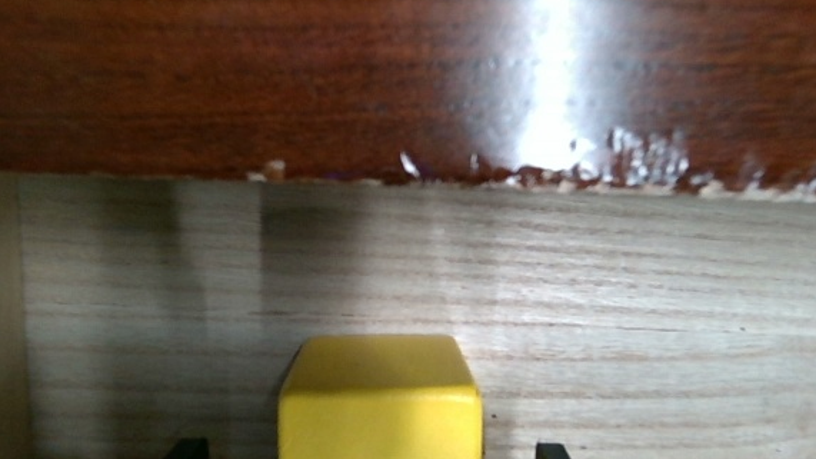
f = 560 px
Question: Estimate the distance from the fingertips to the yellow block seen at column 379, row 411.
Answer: 1.6 in.

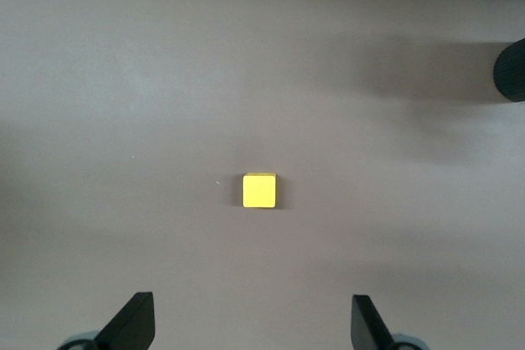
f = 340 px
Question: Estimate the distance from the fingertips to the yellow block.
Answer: 14.2 in.

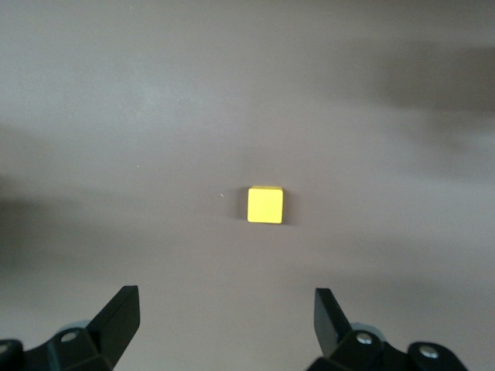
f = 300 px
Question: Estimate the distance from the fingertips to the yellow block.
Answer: 10.8 in.

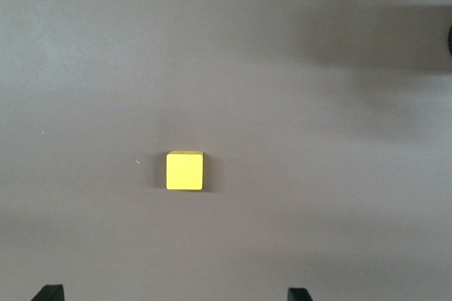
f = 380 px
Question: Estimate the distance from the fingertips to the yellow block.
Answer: 14.2 in.

